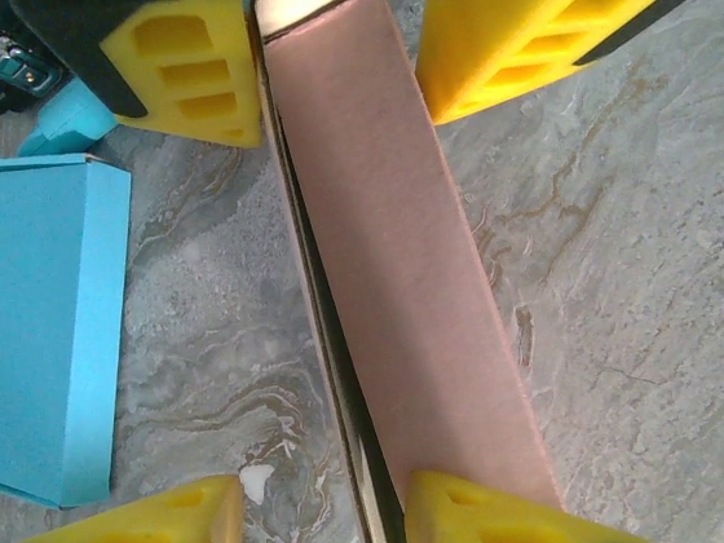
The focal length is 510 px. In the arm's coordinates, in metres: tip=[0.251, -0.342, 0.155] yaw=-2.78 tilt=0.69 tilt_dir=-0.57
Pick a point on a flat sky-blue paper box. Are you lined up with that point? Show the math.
Flat sky-blue paper box: pixel (27, 325)
Where the gripper would land if lowered straight down: (468, 419)
Error right in the image ≈ -0.243 m
Error up in the image ≈ 0.046 m
Image right, in the arm's axes = (cos(yaw), sin(yaw)) = (cos(-2.78), sin(-2.78)) = (-0.935, -0.354)
Image up, in the arm's axes = (-sin(yaw), cos(yaw)) = (0.354, -0.935)
Move = error right × image right + error up × image up = -0.243 × (-0.935, -0.354) + 0.046 × (0.354, -0.935) = (0.243, 0.043) m
Target = tip + move = (0.251, -0.342) + (0.243, 0.043) = (0.494, -0.299) m
Length of the move = √(0.243² + 0.043²) = 0.247 m
Lined up (within 0.02 m)? 0.247 ≥ 0.02, so no
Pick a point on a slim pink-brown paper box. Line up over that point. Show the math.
Slim pink-brown paper box: pixel (388, 259)
Where the gripper would land if lowered straight down: (468, 419)
Error right in the image ≈ 0.012 m (as if seen from straight overhead; perspective puts the point's pixel left of the landing spot)
Error up in the image ≈ 0.045 m
Image right, in the arm's axes = (cos(yaw), sin(yaw)) = (cos(-2.78), sin(-2.78)) = (-0.935, -0.354)
Image up, in the arm's axes = (-sin(yaw), cos(yaw)) = (0.354, -0.935)
Move = error right × image right + error up × image up = 0.012 × (-0.935, -0.354) + 0.045 × (0.354, -0.935) = (0.005, -0.046) m
Target = tip + move = (0.251, -0.342) + (0.005, -0.046) = (0.256, -0.388) m
Length of the move = √(0.005² + (-0.046)²) = 0.046 m
Lined up before moving (within 0.02 m)? 0.046 ≥ 0.02, so no
